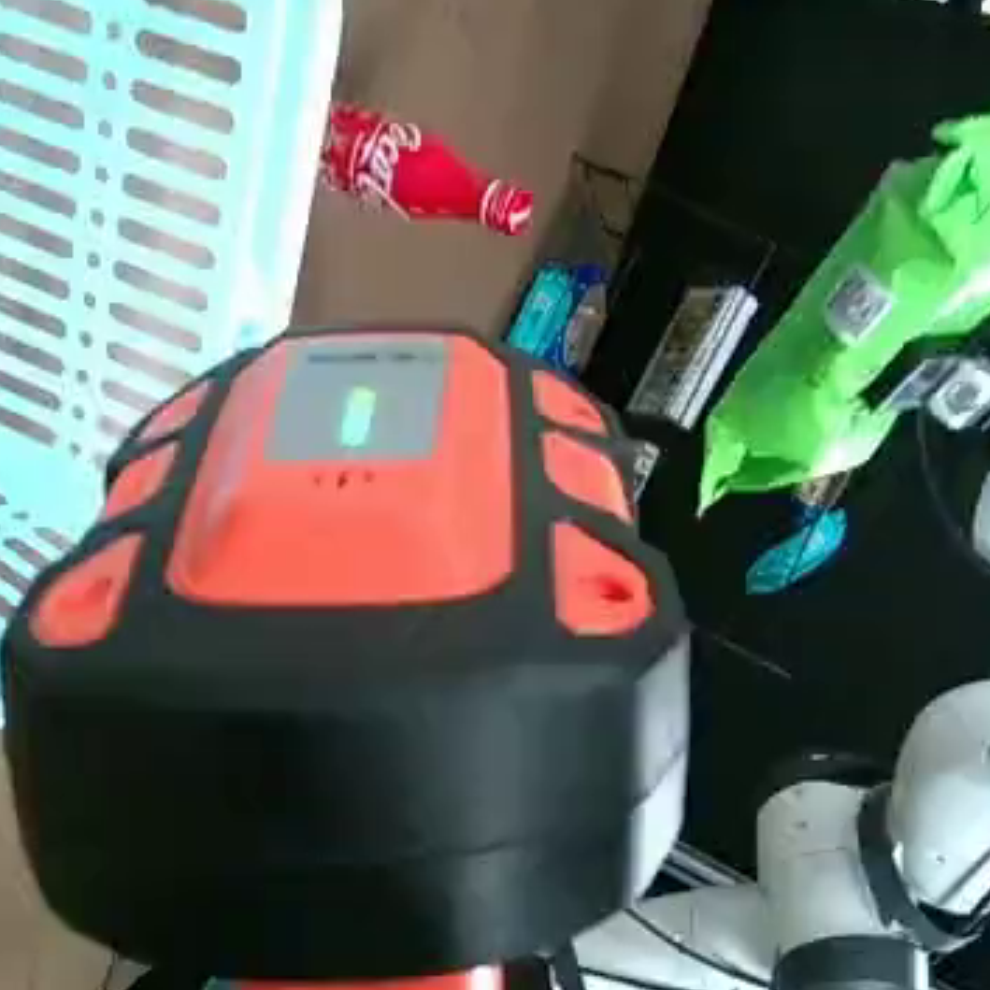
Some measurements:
In the real world, how wide is the orange-and-black handheld barcode scanner at 346,682? In inches, please.
Answer: Best guess: 2.5 in.
Can you tell me whether the bright green crinkled snack packet or the orange-and-black handheld barcode scanner at 346,682 is closer to the camera?
Answer: The orange-and-black handheld barcode scanner is nearer the lens.
Measure the orange-and-black handheld barcode scanner at 346,682 to the bright green crinkled snack packet at 957,231, straight line. In inches, please.
Answer: My estimate is 11.0 in.
